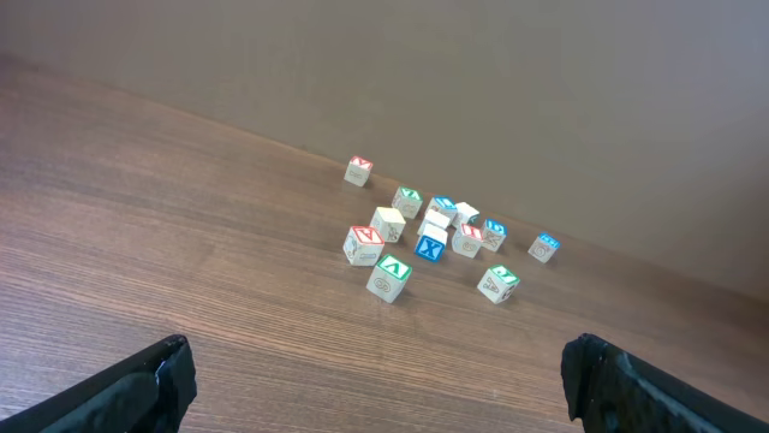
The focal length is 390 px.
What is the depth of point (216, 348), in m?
0.27
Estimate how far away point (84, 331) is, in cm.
24.9
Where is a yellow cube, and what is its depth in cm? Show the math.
Location: (387, 223)
Endpoints: (373, 216), (402, 231)
Apparent size = √((402 − 373)² + (231 − 216)²) = 33 px
Actual size ≈ 3.8 cm
Distance from the camera = focal length × actual size ÷ apparent size = 390 × 3.8 ÷ 33 = 44.9 cm
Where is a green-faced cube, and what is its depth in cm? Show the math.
Location: (389, 276)
Endpoints: (378, 295), (399, 260)
Apparent size = √((399 − 378)² + (295 − 260)²) = 41 px
Actual size ≈ 4.0 cm
Distance from the camera = focal length × actual size ÷ apparent size = 390 × 4.0 ÷ 41 = 38.0 cm
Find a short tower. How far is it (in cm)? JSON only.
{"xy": [434, 235], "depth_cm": 46.5}
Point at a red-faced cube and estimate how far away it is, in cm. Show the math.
Location: (362, 244)
Endpoints: (364, 226), (364, 266)
Apparent size = 266 − 226 = 40 px
Actual size ≈ 4.2 cm
Distance from the camera = focal length × actual size ÷ apparent size = 390 × 4.2 ÷ 40 = 41.0 cm
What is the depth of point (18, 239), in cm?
28.8
